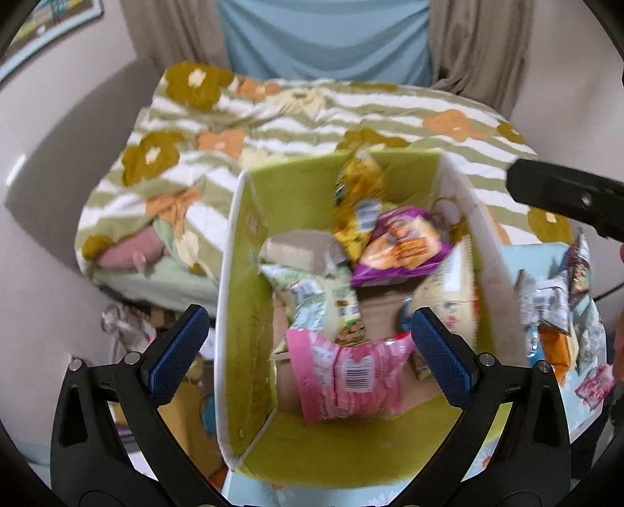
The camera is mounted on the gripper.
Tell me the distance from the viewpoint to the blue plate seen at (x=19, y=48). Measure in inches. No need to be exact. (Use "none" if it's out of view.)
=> none
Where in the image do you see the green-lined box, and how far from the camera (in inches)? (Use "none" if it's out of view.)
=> (x=250, y=312), 8 inches
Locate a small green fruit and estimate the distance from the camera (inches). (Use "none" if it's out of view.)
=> none
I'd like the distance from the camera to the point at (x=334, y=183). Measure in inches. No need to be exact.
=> approx. 11 inches
